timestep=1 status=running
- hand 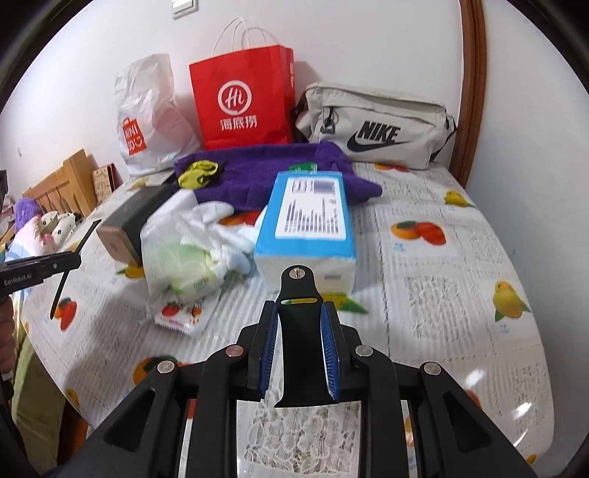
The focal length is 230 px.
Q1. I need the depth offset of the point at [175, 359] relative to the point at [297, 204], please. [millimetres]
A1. -66 millimetres.

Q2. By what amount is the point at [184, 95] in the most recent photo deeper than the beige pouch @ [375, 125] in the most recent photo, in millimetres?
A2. 92 millimetres, approximately.

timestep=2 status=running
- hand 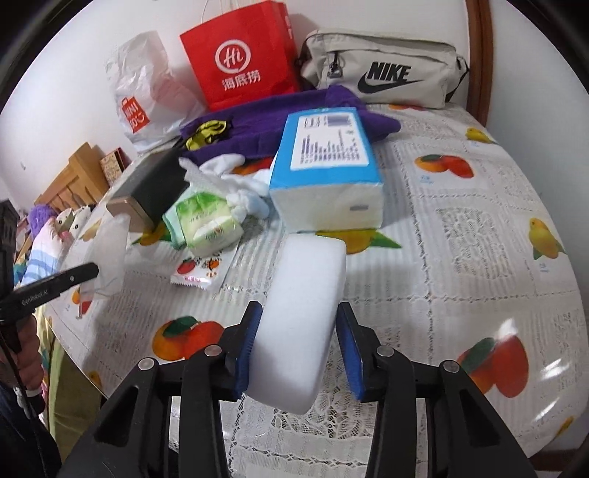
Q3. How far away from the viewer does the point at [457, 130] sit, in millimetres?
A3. Roughly 292 millimetres.

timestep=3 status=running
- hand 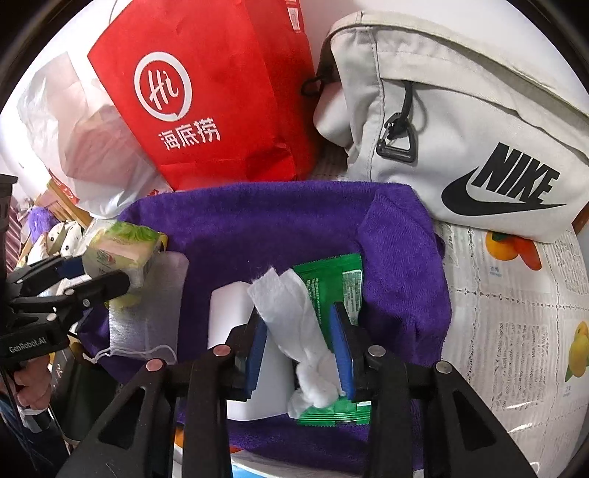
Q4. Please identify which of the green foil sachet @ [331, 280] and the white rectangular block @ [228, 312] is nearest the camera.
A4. That's the white rectangular block.

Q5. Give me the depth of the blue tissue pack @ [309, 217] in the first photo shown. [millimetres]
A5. It's roughly 220 millimetres from the lens.

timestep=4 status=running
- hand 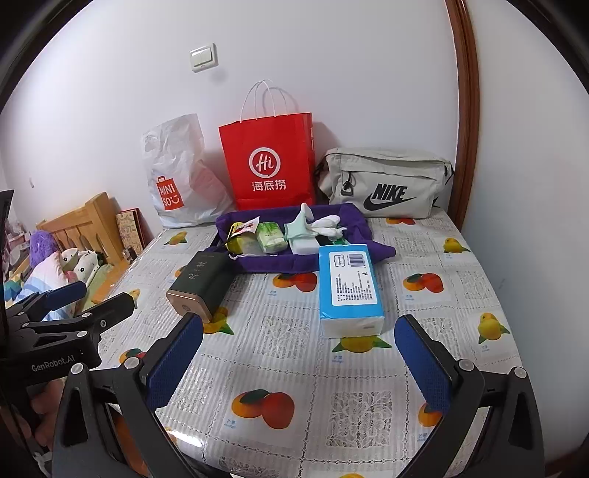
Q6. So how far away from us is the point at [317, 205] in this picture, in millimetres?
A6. Roughly 647 millimetres from the viewpoint.

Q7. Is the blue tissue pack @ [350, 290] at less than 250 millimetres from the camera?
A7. no

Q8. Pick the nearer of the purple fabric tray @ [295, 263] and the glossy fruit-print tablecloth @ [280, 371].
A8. The glossy fruit-print tablecloth, it seems.

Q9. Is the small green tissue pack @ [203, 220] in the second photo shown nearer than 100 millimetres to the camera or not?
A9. no

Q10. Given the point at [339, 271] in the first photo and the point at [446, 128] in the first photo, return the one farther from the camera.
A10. The point at [446, 128] in the first photo is farther.

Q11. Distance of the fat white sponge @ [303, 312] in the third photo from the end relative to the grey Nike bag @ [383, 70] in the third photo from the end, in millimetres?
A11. About 474 millimetres.

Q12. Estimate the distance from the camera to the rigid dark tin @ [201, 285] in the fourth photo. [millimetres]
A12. 347 millimetres.

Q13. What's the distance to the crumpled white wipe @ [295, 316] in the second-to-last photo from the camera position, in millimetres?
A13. Estimated at 119 millimetres.

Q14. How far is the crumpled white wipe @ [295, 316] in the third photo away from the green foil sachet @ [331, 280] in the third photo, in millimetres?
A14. Looks like 56 millimetres.

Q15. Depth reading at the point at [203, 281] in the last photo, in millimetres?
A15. 355 millimetres or so.

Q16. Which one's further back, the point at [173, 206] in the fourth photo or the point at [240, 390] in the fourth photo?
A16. The point at [173, 206] in the fourth photo is farther.

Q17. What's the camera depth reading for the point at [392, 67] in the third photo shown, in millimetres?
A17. Estimated at 112 millimetres.

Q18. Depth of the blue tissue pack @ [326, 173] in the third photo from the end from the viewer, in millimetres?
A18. The camera is 166 millimetres from the blue tissue pack @ [326, 173] in the third photo from the end.

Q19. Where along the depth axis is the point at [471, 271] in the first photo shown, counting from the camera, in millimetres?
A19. It's about 229 millimetres away.

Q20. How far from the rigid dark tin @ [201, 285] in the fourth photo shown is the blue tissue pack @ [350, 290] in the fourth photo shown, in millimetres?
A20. They're about 237 millimetres apart.

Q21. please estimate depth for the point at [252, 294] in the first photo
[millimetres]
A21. The point at [252, 294] in the first photo sits about 226 millimetres away.

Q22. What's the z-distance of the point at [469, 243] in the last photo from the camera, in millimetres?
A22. About 612 millimetres from the camera.

